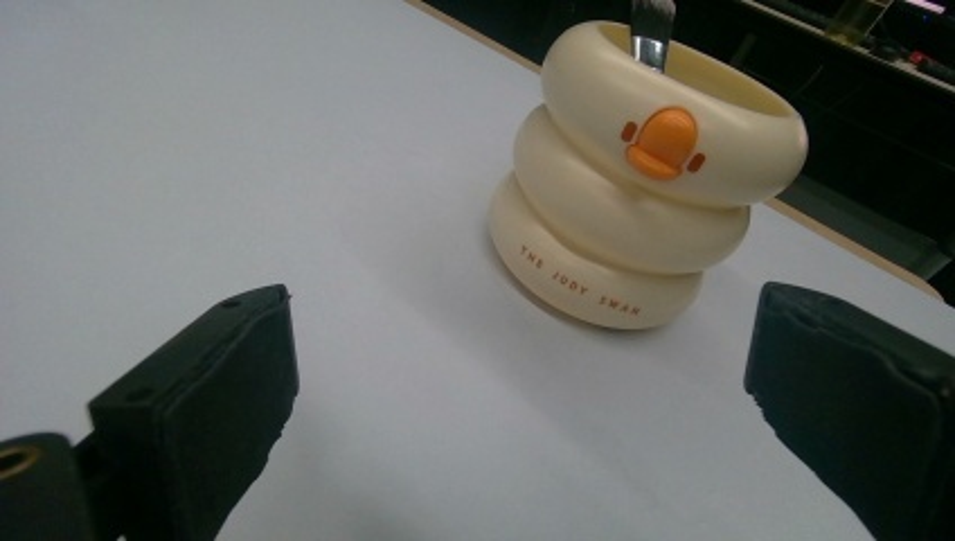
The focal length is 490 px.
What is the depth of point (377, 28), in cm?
40.6
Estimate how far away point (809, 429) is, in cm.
7.6
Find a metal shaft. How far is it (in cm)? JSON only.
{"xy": [652, 34], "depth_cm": 20.1}
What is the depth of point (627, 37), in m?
0.201
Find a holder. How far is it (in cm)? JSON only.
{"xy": [640, 183], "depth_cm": 16.3}
